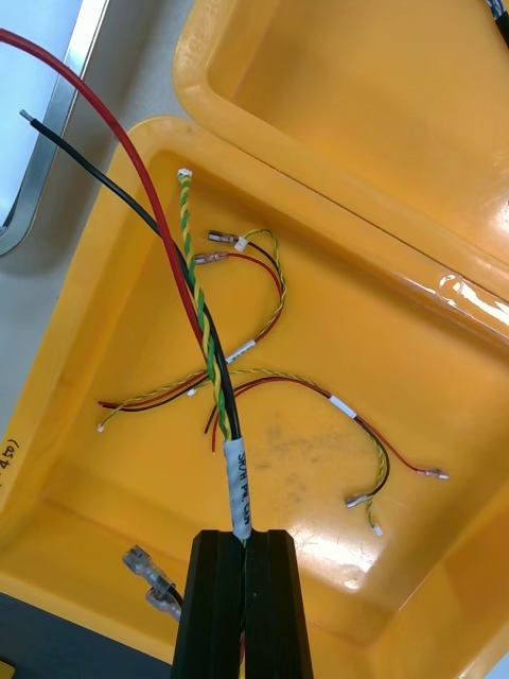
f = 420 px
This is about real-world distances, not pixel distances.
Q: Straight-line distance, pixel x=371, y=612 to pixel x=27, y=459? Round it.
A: 12 inches
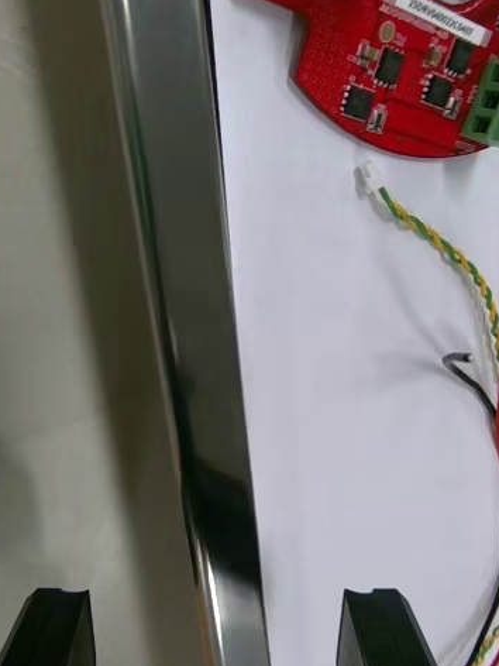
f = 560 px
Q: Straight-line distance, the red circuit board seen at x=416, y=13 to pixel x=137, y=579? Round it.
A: 5 inches
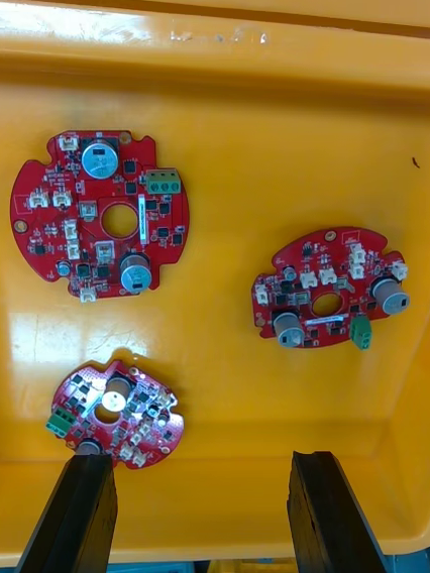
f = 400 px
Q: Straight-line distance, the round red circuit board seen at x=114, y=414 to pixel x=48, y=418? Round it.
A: 2 inches
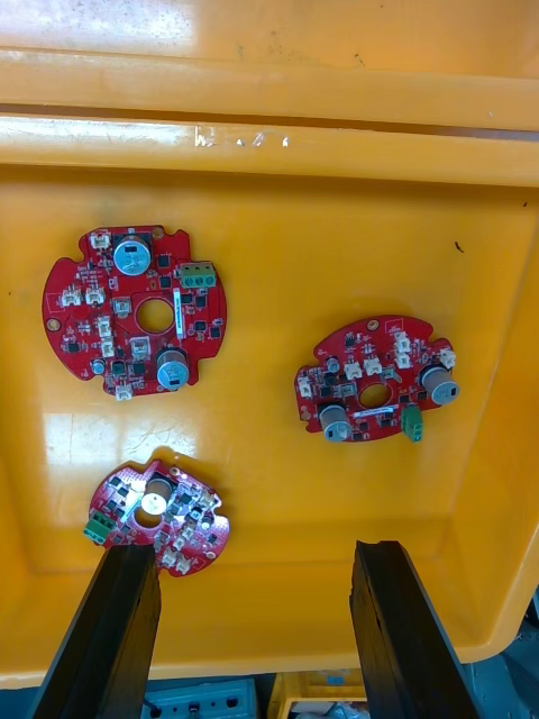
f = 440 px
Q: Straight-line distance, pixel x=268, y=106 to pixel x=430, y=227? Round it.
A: 5 inches
